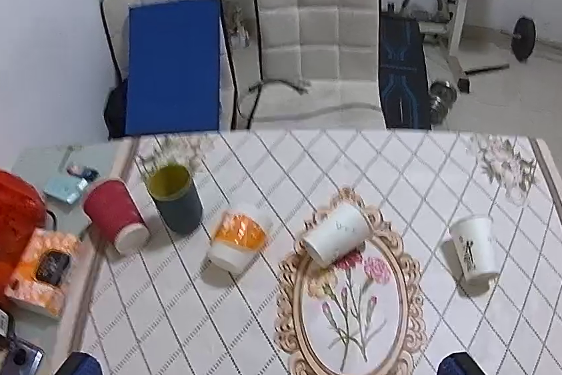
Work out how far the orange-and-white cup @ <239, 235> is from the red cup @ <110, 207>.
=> Roughly 0.222 m
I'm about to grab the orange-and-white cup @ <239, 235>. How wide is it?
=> Roughly 0.072 m
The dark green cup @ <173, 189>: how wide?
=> Roughly 0.066 m
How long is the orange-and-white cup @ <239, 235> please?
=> Roughly 0.104 m
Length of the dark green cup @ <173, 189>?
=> Roughly 0.114 m
